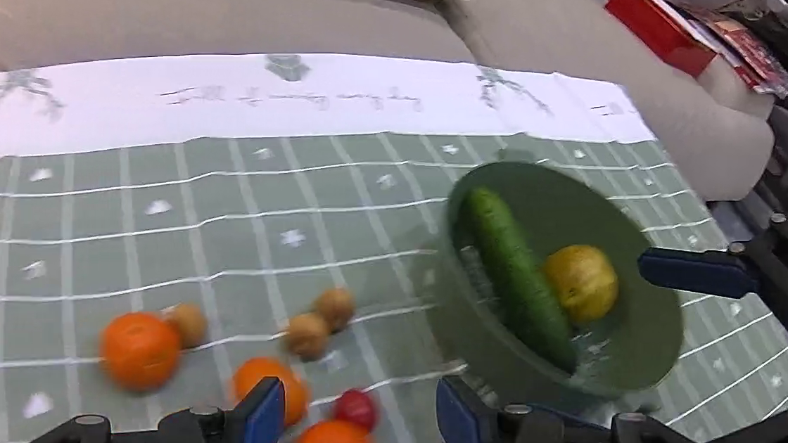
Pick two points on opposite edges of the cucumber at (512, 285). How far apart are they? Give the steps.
Physical size: about 3.5 cm
Edge pixels: (496, 294), (540, 271)
Apparent size = sqrt((540 - 496)^2 + (294 - 271)^2) = 50 px
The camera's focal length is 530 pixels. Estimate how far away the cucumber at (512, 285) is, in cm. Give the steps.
Depth = focal length * physical size / apparent size = 530 * 3.5 / 50 = 37.1 cm
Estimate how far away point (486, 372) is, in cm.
31.2
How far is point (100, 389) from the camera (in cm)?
27.5
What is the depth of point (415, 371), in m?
0.340
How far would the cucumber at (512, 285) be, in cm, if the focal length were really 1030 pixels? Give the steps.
Depth = focal length * physical size / apparent size = 1030 * 3.5 / 50 = 72.1 cm
